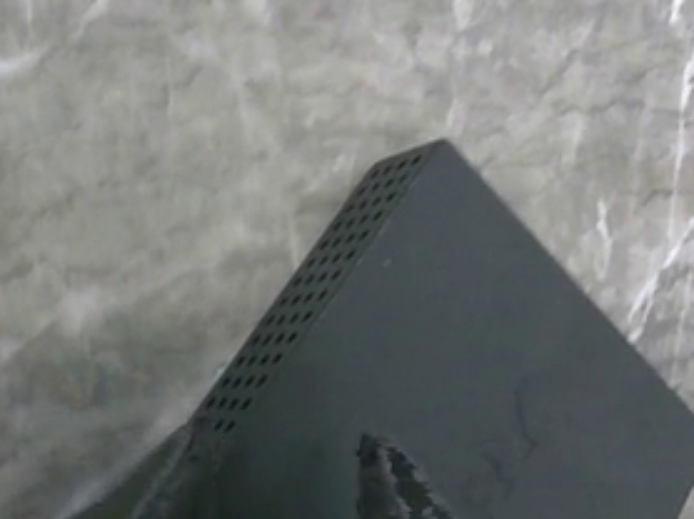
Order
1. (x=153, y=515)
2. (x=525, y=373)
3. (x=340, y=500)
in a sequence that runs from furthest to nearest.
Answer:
(x=525, y=373) > (x=340, y=500) > (x=153, y=515)

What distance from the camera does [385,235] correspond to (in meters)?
0.182

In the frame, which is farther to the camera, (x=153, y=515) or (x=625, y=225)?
(x=625, y=225)

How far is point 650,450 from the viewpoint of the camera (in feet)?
0.695

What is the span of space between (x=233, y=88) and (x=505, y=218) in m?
0.060

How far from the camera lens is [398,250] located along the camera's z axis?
0.183m

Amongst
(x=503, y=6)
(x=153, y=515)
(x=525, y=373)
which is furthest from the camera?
(x=503, y=6)

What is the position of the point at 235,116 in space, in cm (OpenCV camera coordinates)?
(-2.2, -2.8, 19.8)

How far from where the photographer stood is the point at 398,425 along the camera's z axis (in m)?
0.180

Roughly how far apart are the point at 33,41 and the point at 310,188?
61 mm

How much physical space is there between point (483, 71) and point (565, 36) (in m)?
0.029

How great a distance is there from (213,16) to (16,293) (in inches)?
2.70

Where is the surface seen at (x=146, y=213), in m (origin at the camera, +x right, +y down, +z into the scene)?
(-0.038, -0.009, 0.185)

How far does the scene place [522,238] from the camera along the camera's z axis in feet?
0.650

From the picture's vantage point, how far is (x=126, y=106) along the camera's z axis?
0.186 m

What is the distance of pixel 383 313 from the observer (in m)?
0.180

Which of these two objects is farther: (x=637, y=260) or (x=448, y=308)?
(x=637, y=260)

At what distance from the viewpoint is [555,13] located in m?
0.248

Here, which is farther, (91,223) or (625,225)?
(625,225)

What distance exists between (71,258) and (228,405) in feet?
0.129

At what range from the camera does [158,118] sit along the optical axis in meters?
0.189

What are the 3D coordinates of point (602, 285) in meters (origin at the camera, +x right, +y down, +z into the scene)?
(0.064, 0.007, 0.246)
